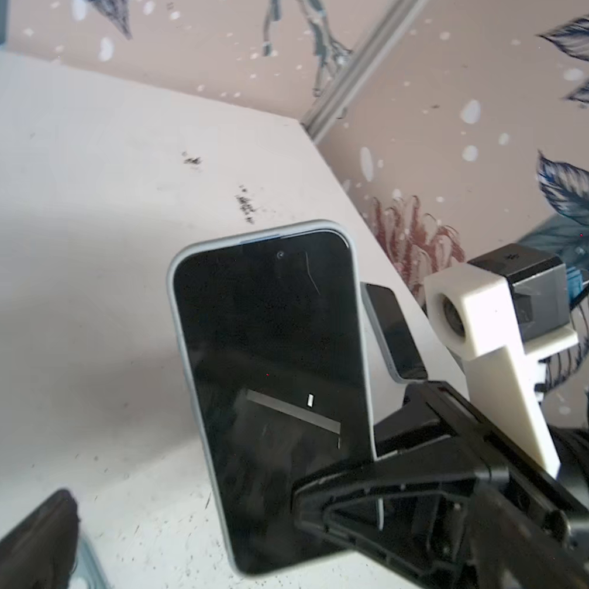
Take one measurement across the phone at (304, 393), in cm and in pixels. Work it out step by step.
Real size: about 7.3 cm
Edges: (195, 415), (366, 382)
Apparent size = sqrt((366 - 195)^2 + (415 - 382)^2) = 174 px
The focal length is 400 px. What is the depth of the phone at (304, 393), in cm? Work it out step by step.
Distance from the camera = focal length * real size / apparent size = 400 * 7.3 / 174 = 16.8 cm
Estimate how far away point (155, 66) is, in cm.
57.9
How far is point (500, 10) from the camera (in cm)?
60.2
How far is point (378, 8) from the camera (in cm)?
70.3
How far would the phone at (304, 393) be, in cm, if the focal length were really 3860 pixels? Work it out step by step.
Distance from the camera = focal length * real size / apparent size = 3860 * 7.3 / 174 = 161.9 cm
